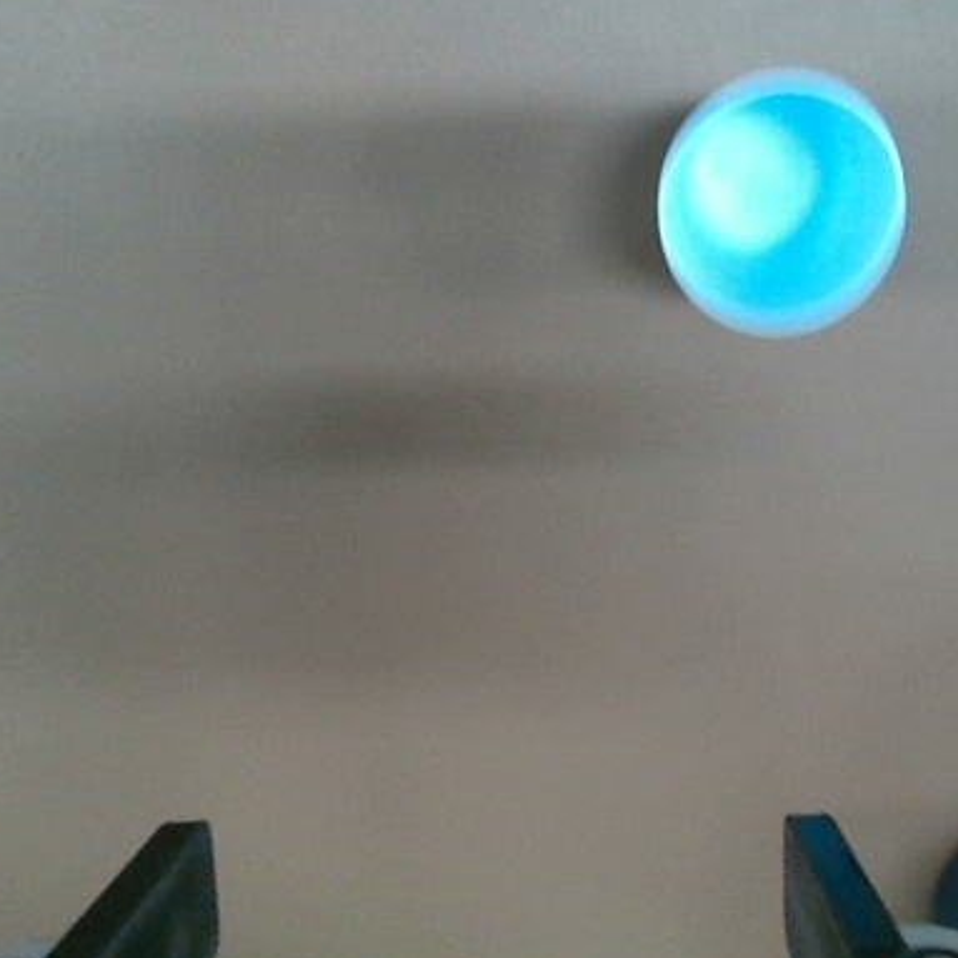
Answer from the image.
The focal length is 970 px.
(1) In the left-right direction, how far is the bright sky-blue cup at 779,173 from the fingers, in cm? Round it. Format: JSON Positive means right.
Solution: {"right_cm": 9}
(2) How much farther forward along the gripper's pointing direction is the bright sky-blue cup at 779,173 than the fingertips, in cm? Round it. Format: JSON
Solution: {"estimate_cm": 22}
